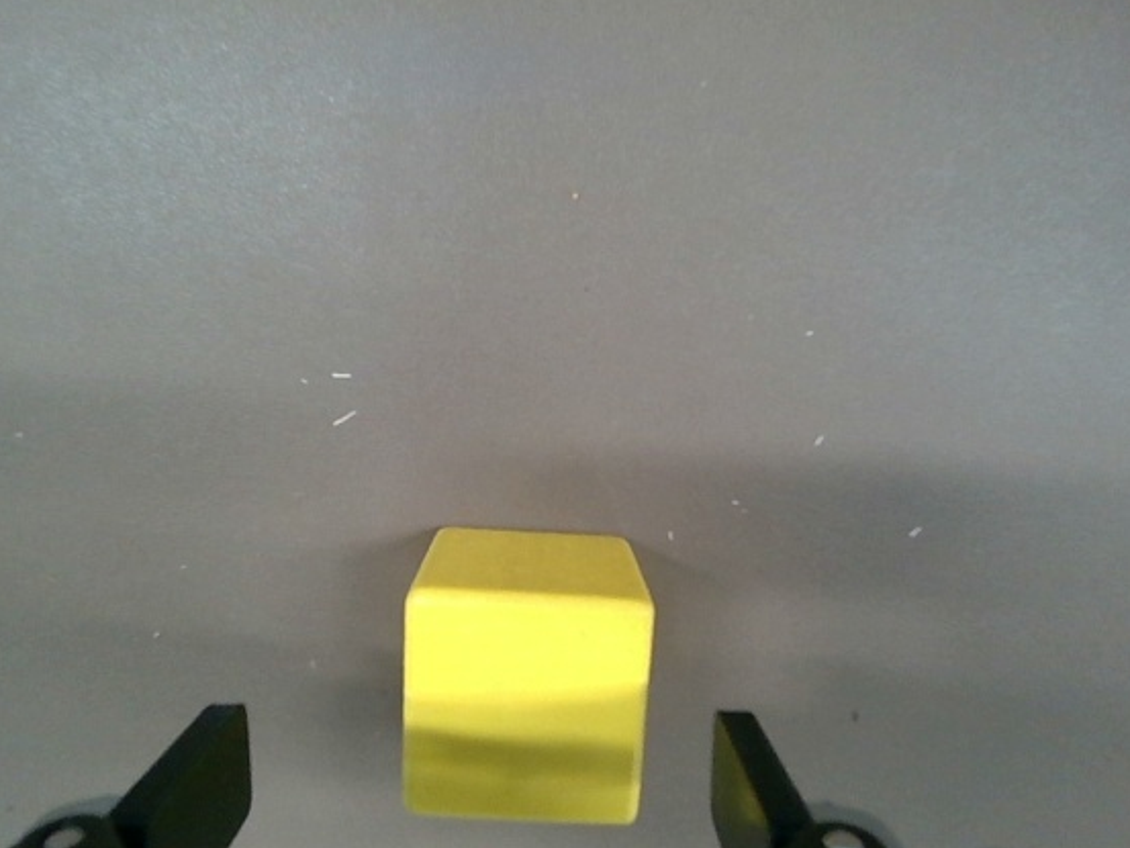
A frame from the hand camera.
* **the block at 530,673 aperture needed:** 49 mm
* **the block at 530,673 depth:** 158 mm
